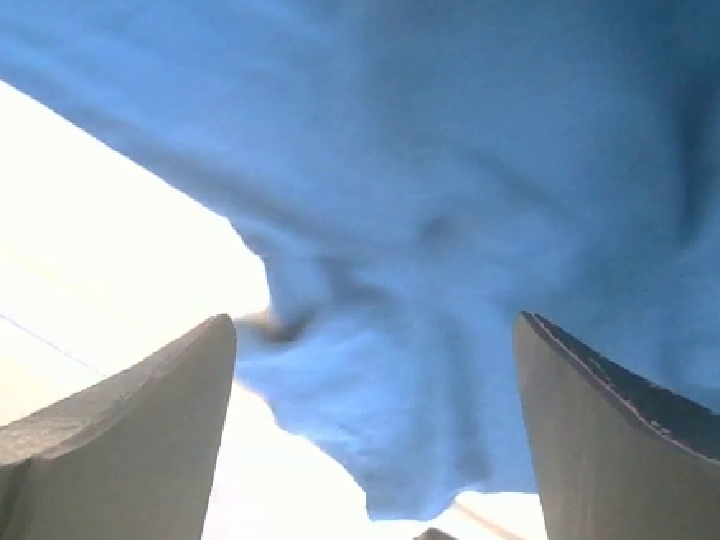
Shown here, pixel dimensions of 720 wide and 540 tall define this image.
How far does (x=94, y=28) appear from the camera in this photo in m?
0.216

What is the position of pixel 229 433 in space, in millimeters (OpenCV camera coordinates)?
(-82, 104, 410)

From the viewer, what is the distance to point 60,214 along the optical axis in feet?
1.049

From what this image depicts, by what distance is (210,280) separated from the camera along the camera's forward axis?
299 millimetres

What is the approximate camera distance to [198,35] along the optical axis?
199mm

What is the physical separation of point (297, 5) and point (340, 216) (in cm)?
7.4

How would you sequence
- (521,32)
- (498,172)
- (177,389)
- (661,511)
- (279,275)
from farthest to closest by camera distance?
(279,275) > (498,172) > (521,32) > (177,389) > (661,511)

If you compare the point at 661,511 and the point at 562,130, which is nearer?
the point at 661,511

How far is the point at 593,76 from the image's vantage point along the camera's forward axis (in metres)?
0.152

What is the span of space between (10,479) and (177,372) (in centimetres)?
4.8

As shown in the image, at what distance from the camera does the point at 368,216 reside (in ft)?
0.721

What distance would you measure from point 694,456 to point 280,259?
0.201 m

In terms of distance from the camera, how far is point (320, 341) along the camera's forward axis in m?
0.284

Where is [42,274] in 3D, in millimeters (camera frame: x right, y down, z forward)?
(-185, 2, 377)

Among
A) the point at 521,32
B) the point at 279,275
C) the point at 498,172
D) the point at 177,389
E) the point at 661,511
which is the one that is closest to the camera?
the point at 661,511

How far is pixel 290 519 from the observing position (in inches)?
18.48

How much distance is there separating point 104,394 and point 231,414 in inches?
11.81

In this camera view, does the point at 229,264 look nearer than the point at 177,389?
No

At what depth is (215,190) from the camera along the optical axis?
0.248m

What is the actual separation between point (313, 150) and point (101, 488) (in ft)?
0.478

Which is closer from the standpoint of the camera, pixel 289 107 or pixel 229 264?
pixel 289 107

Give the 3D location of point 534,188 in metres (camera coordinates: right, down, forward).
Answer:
(0.050, -0.023, 0.182)

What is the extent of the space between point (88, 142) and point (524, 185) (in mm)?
182
